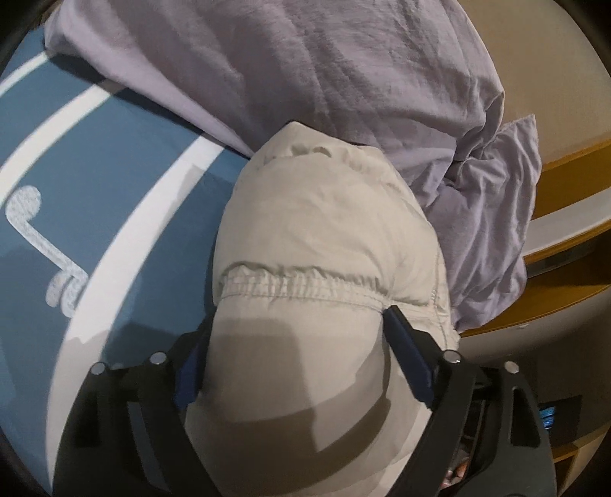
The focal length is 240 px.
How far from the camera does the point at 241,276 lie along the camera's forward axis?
0.313ft

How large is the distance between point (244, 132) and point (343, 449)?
23.8 centimetres

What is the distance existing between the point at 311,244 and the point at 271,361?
49 mm

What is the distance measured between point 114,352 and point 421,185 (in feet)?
1.167

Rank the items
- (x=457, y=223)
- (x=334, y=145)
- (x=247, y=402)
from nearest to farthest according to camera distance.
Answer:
(x=247, y=402), (x=334, y=145), (x=457, y=223)

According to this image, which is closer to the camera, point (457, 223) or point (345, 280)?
point (345, 280)

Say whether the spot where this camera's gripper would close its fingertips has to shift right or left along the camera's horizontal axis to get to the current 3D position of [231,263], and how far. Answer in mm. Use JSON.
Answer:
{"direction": "left", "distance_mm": 31}

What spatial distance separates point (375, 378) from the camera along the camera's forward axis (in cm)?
9.1

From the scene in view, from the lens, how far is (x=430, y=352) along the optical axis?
7.6 centimetres

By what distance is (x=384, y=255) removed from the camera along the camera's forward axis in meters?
0.110

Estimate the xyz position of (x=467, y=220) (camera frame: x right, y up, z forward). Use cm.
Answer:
(24.2, 4.4, 28.5)

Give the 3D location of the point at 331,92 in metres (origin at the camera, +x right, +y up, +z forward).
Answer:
(0.023, 0.129, 0.161)

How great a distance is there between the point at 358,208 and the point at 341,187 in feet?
0.044

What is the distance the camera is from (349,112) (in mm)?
176

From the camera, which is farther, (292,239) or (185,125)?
(185,125)

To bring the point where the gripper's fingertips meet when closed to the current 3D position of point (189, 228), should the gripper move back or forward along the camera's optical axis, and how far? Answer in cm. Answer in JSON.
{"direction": "forward", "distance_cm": 3.1}

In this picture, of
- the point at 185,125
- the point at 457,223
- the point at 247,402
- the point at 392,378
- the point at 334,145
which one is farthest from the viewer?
the point at 457,223

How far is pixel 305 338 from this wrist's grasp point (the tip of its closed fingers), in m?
0.046

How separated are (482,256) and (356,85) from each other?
0.351 meters

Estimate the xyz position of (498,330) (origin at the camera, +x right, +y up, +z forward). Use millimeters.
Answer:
(1258, -520, 1066)

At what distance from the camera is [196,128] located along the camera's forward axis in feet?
0.617

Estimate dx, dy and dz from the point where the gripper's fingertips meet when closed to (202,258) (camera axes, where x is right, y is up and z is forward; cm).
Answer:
(-7.5, 2.9, 3.3)

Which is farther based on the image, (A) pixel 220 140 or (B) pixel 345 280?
(A) pixel 220 140

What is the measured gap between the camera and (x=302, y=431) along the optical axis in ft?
0.227

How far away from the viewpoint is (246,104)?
0.170 meters

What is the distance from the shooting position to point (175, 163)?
0.541 feet

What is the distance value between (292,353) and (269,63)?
0.192 metres
